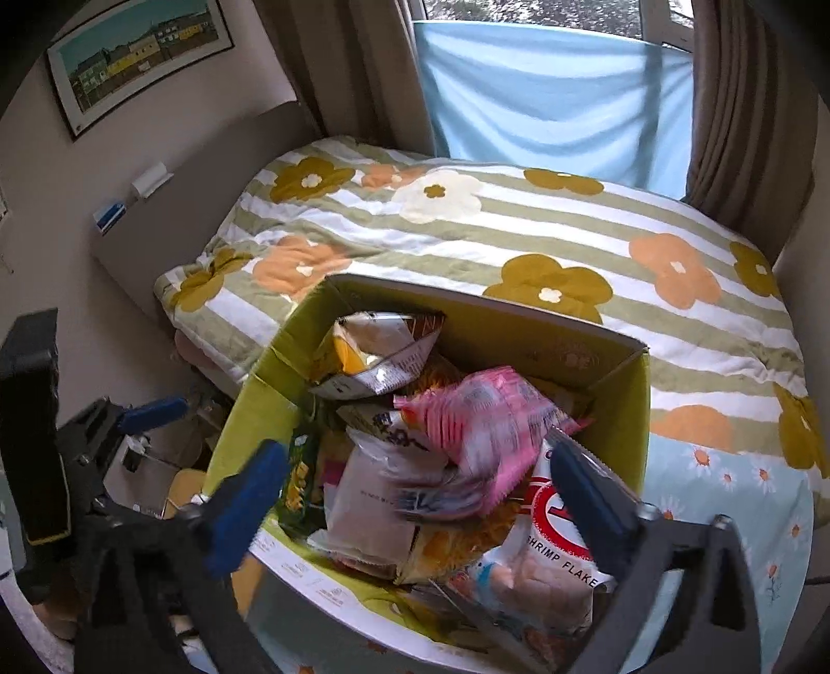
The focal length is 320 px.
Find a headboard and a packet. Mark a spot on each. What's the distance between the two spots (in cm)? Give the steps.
Headboard: at (162, 233), depth ≈ 66.7 cm
Packet: at (370, 354), depth ≈ 22.7 cm
Gap across the image ≈ 78.8 cm
Depth gap = 66.7 − 22.7 = 44.0 cm
Distance = √(gap across the image² + depth gap²) = √(78.8² + 44.0²) = 90.3 cm
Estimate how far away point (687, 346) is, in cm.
42.5
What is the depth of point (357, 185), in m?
0.857
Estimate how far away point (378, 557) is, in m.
0.177
